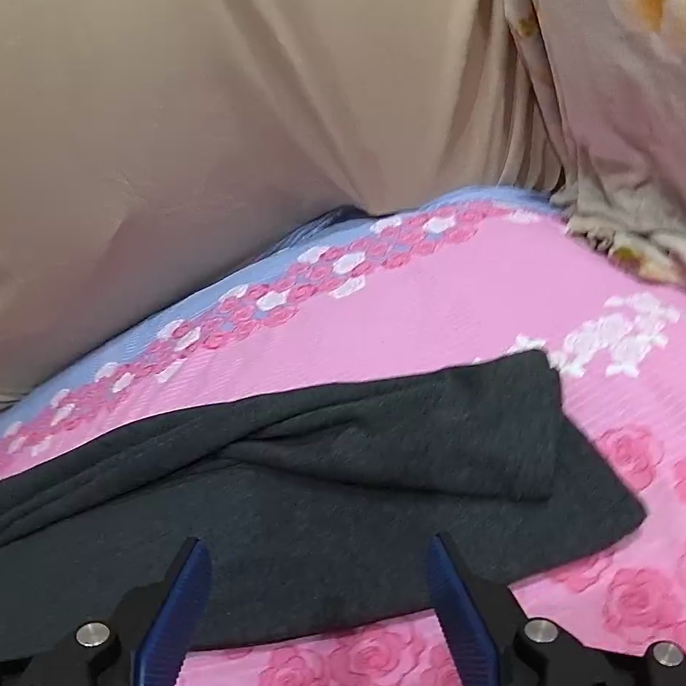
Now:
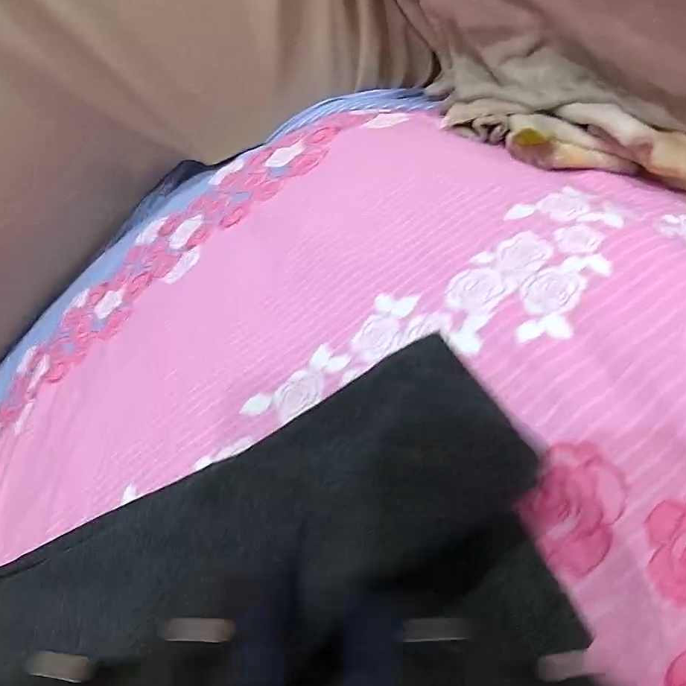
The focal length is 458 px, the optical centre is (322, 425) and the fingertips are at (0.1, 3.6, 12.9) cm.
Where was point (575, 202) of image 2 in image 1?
[651, 302]
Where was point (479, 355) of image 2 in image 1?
[582, 378]
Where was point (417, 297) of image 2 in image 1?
[544, 341]
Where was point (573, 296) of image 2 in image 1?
[641, 354]
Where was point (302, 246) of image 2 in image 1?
[454, 296]
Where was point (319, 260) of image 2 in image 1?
[468, 308]
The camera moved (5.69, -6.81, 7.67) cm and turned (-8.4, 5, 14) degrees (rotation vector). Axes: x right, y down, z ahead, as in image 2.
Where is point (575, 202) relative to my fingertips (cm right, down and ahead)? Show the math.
Match in image 1: (651, 302)
Lens distortion: too large to triangulate
Depth ~ 17.0 cm
Right of the camera ~ 11.8 cm
Down from the camera ~ -10.4 cm
From the fingertips = (right, down, depth) - fingertips = (11.8, -10.4, 17.0) - (0.1, 3.6, 12.9) = (11.7, -14.0, 4.1) cm
Is that point where the fingertips would close? no
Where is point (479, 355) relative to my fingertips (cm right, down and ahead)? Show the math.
Match in image 1: (582, 378)
Lens distortion: too large to triangulate
Depth ~ 15.3 cm
Right of the camera ~ 5.5 cm
Down from the camera ~ -2.5 cm
From the fingertips = (right, down, depth) - fingertips = (5.5, -2.5, 15.3) - (0.1, 3.6, 12.9) = (5.4, -6.1, 2.4) cm
Is that point where the fingertips would close? no
